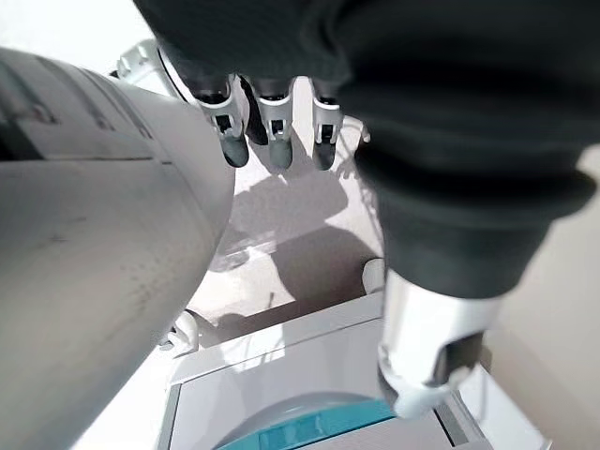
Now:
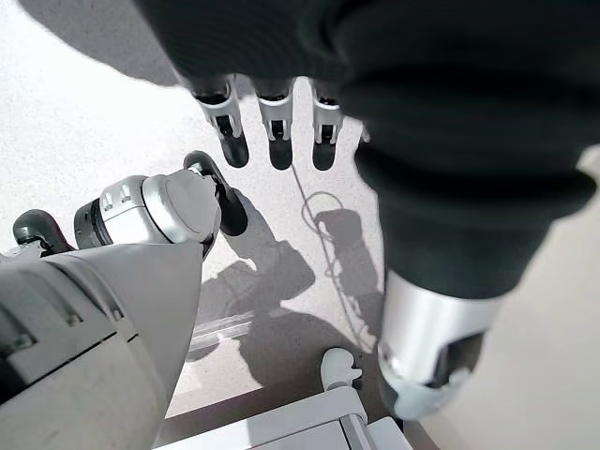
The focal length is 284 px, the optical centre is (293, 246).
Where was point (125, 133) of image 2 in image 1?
[132, 32]
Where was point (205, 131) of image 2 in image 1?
hidden
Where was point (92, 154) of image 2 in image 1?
[104, 63]
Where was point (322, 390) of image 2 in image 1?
[364, 294]
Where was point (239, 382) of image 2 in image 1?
[283, 294]
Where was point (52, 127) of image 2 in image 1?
[59, 35]
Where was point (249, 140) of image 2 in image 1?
hidden
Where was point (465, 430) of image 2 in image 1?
[515, 322]
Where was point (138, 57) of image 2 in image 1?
out of view
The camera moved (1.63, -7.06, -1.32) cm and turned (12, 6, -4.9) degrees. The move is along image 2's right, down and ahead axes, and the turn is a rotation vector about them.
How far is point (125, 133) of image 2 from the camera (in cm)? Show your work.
Same point in image 1: (132, 32)
Lens distortion: too large to triangulate
Depth ≈ 57.5 cm
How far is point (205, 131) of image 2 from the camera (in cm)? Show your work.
Same point in image 1: hidden, so can't triangulate
Depth ≈ 59.8 cm
